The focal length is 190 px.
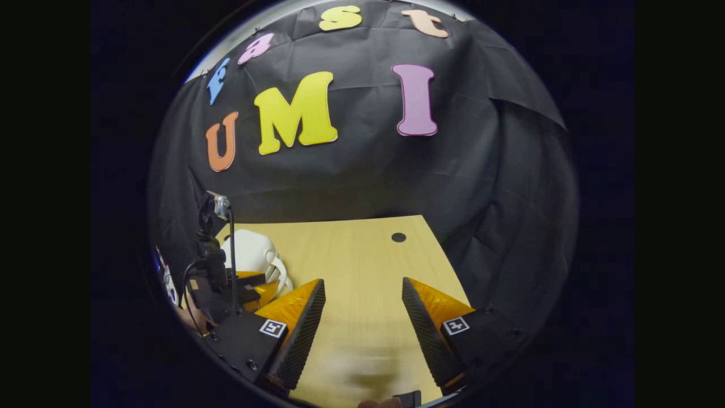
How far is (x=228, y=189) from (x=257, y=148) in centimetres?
28.8

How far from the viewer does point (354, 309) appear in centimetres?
44.9

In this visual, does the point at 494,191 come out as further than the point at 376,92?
Yes

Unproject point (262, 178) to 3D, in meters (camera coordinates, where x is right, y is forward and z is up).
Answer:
(-0.434, 0.728, 0.216)

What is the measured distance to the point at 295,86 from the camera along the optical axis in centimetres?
50.4

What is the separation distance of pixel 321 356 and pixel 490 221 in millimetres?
980

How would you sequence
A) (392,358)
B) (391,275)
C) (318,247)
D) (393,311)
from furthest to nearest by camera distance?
(318,247) → (391,275) → (393,311) → (392,358)

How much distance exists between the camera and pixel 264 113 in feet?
1.851

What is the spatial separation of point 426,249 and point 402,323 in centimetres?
32.8

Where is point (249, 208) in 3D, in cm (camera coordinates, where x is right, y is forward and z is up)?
(-54.7, 80.3, 6.8)

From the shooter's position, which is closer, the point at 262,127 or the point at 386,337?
the point at 386,337

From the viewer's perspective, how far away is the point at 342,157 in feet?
2.192

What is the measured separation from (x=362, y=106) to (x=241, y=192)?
2.243 ft

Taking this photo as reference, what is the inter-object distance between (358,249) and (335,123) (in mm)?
537

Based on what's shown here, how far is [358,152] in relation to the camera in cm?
65.5

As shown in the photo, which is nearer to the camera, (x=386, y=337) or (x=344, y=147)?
(x=386, y=337)

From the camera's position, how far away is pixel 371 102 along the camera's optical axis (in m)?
0.544

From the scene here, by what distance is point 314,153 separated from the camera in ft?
2.180

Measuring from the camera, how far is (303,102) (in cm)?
54.5

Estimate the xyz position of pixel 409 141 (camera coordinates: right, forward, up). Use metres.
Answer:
(0.189, 0.632, 0.340)

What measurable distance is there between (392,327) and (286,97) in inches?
36.74

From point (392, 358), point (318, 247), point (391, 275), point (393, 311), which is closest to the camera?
point (392, 358)

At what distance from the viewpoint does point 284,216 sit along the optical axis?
0.837 m
